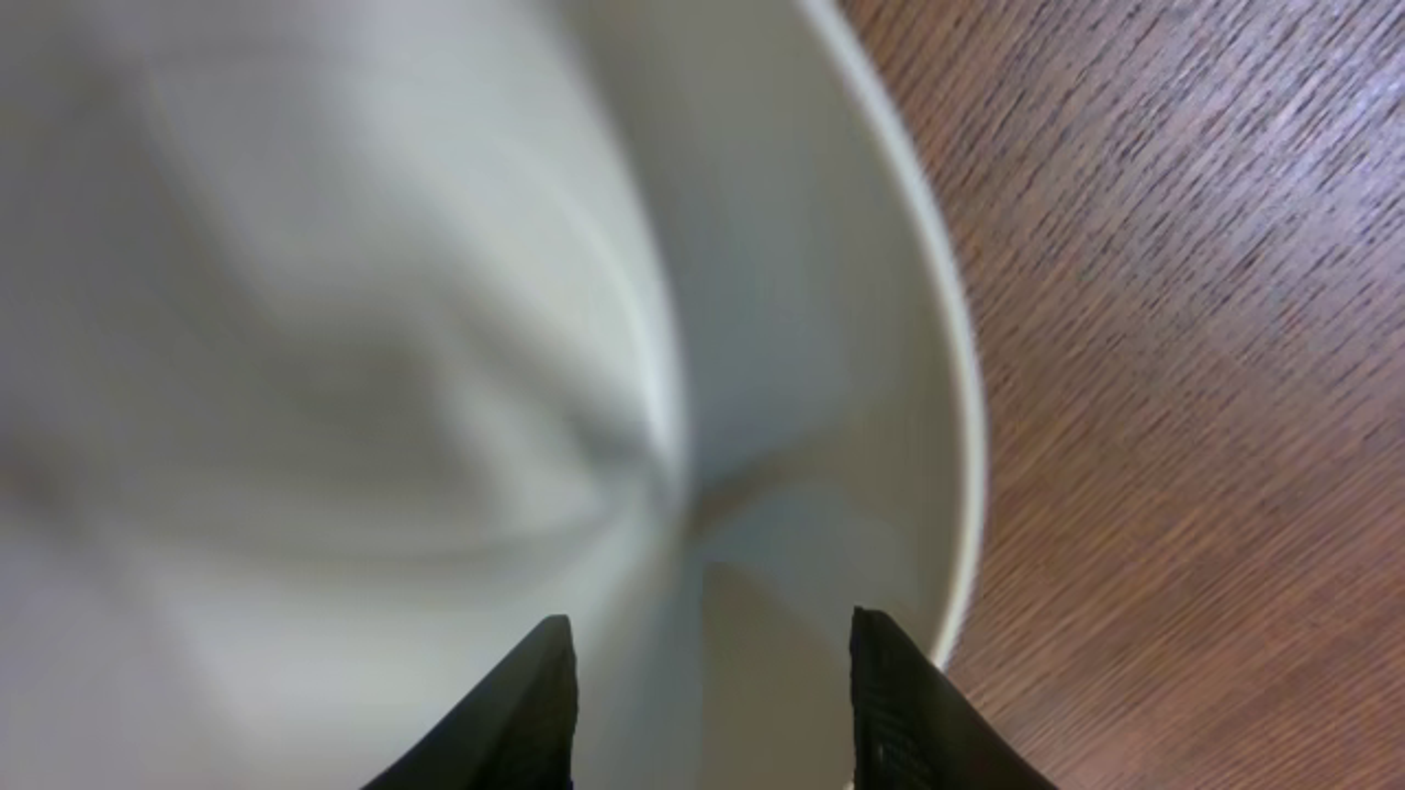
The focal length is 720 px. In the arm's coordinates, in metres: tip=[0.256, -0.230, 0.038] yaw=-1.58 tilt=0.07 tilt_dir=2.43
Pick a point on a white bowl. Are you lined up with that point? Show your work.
White bowl: pixel (607, 172)
Where the gripper would land: (707, 471)
Gap right in the image ≈ -0.016 m
Gap up in the image ≈ 0.054 m
Image right, in the arm's axes = (cos(yaw), sin(yaw)) = (cos(-1.58), sin(-1.58)) = (-0.009, -1.000)
Image up, in the arm's axes = (-sin(yaw), cos(yaw)) = (1.000, -0.009)
Move = gap right × image right + gap up × image up = -0.016 × (-0.009, -1.000) + 0.054 × (1.000, -0.009) = (0.054, 0.016) m
Goal = tip + move = (0.256, -0.230) + (0.054, 0.016) = (0.310, -0.214) m
Length of the move = √(0.054² + 0.016²) = 0.056 m
Lined up (within 0.02 m)? 0.056 ≥ 0.02, so no
